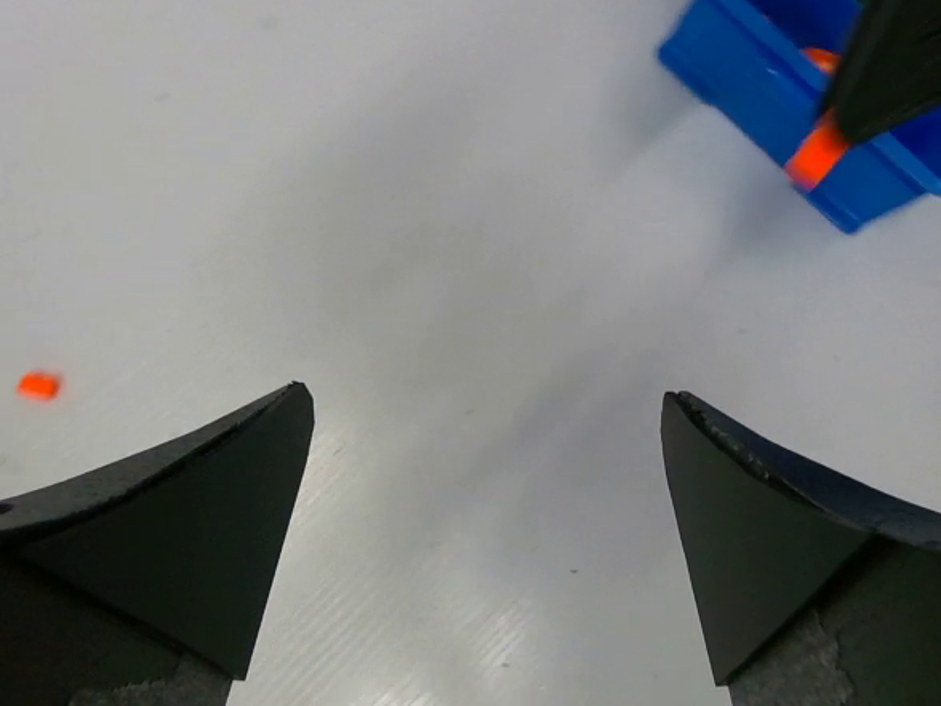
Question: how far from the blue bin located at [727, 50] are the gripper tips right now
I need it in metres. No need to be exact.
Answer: 0.34 m

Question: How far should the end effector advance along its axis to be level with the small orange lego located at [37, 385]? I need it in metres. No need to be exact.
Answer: 0.11 m

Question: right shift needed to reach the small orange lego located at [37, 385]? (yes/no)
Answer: no

